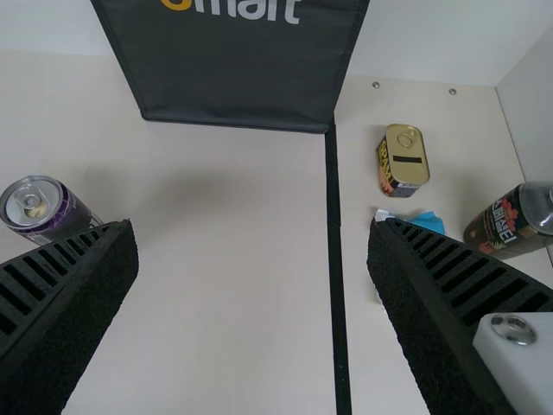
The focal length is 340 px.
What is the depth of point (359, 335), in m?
0.413
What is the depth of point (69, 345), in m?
0.076
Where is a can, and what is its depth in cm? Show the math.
Position in the image: (51, 210)
Opposite edges: (24, 237), (68, 190)
Size in the image = √((68 - 24)² + (237 - 190)²) = 64 px
Physical size ≈ 5.4 cm
Depth = focal length × physical size / size in the image = 340 × 5.4 / 64 = 28.7 cm
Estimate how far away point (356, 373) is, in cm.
39.5
